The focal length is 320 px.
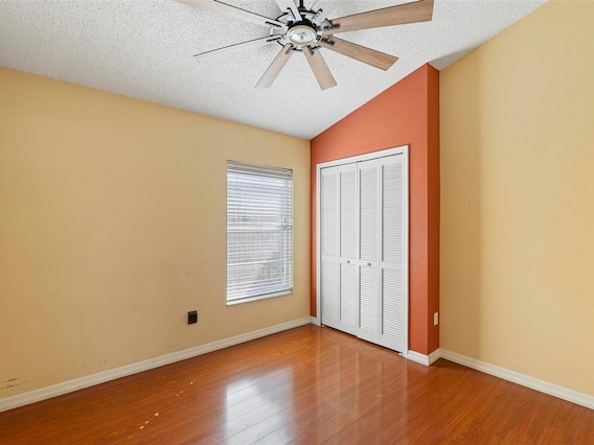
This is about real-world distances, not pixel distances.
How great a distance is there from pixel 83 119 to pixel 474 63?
3408mm

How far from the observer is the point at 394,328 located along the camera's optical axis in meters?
3.21

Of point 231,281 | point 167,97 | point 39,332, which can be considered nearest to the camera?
point 39,332

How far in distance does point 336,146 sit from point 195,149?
1.61 meters

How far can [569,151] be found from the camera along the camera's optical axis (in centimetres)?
233

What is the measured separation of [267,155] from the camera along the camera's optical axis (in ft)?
12.3

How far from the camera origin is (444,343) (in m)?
3.05

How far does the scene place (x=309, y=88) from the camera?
9.90 ft

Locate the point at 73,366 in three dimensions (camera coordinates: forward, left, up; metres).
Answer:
(2.59, 1.75, -1.13)

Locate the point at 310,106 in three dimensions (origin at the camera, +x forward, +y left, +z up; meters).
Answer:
(3.35, -0.14, 1.22)

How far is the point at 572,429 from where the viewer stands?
201cm

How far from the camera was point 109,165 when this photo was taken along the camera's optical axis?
2.75 m

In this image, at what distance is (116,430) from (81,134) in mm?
2191

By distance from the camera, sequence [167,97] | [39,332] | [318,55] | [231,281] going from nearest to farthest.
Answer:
[318,55] < [39,332] < [167,97] < [231,281]

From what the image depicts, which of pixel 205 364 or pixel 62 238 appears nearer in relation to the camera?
pixel 62 238

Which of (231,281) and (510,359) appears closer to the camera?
(510,359)

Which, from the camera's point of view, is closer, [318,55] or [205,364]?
[318,55]

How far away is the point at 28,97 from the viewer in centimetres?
244

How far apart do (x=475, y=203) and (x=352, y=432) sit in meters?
2.15

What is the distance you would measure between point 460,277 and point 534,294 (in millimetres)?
586

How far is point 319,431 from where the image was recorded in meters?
2.04

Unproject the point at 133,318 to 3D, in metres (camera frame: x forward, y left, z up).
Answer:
(2.86, 1.43, -0.84)

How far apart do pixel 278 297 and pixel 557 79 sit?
3343mm
